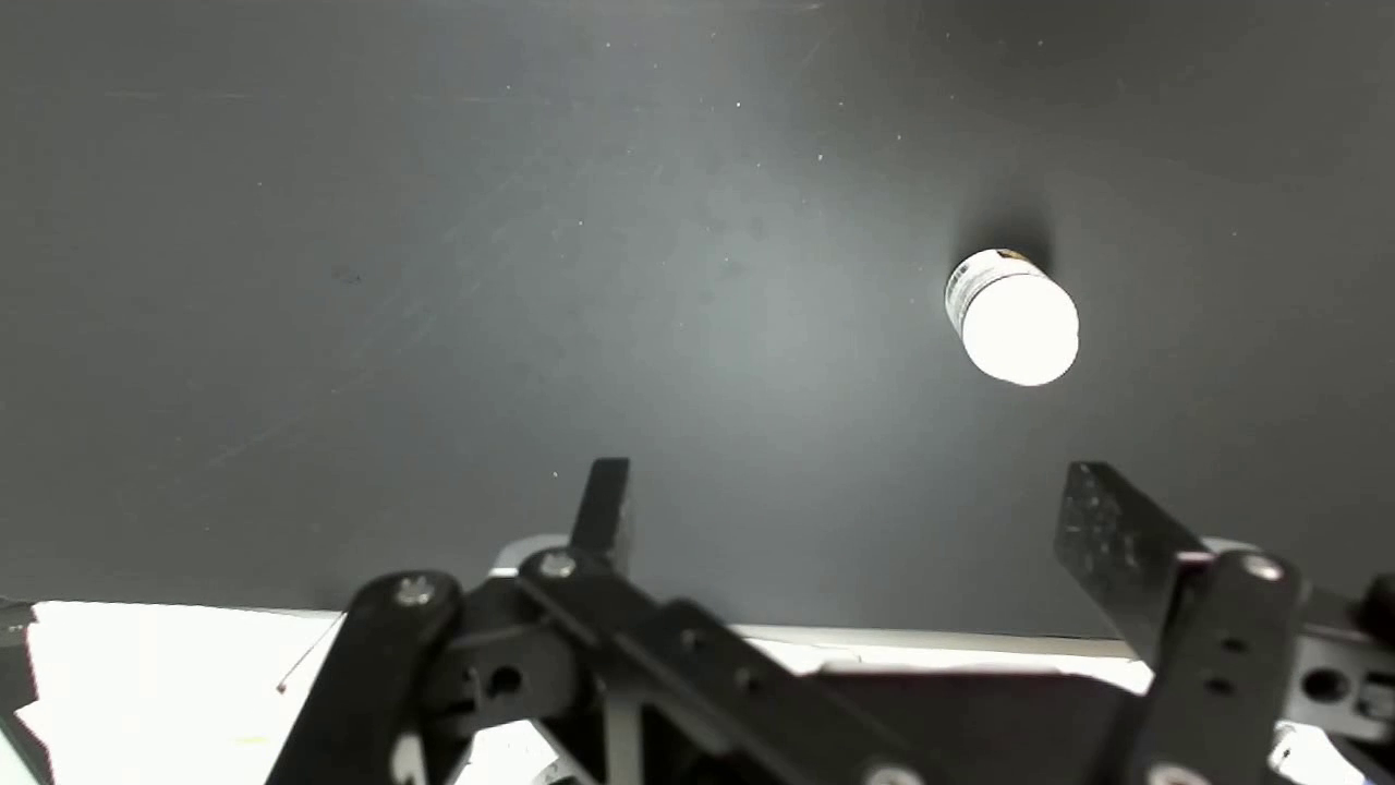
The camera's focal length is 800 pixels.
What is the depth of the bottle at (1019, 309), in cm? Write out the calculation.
Actual size ≈ 5.6 cm
Endpoints: (970, 359), (1051, 278)
Apparent size = √((1051 − 970)² + (359 − 278)²) = 115 px
Depth = focal length × actual size ÷ apparent size = 800 × 5.6 ÷ 115 = 39.0 cm
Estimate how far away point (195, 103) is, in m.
0.50
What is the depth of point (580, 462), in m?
0.57
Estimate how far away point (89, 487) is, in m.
0.63
